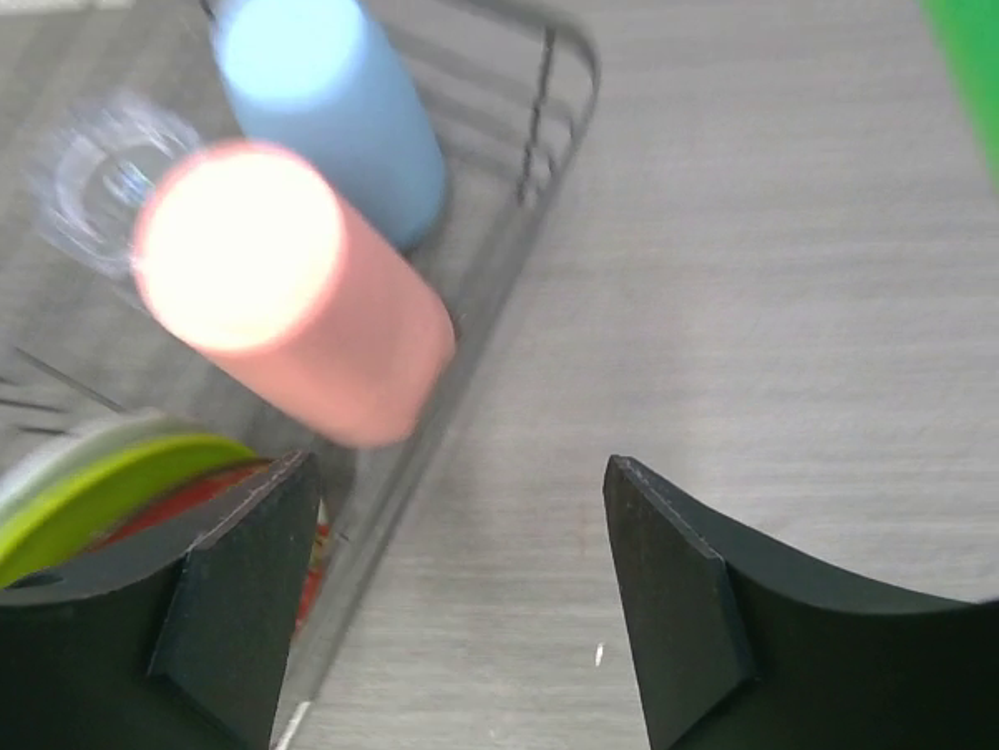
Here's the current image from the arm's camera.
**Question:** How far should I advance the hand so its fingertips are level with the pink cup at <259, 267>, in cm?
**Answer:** Around 5.7 centimetres to go.

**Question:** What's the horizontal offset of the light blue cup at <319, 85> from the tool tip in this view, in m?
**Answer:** I'd say 0.048 metres left.

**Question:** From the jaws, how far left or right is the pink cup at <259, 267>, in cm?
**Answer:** 5.5 centimetres left to line up with the pink cup at <259, 267>.

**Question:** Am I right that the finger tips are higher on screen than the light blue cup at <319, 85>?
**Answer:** No.

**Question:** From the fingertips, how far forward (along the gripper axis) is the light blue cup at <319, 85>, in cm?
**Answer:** It's 13.2 centimetres.

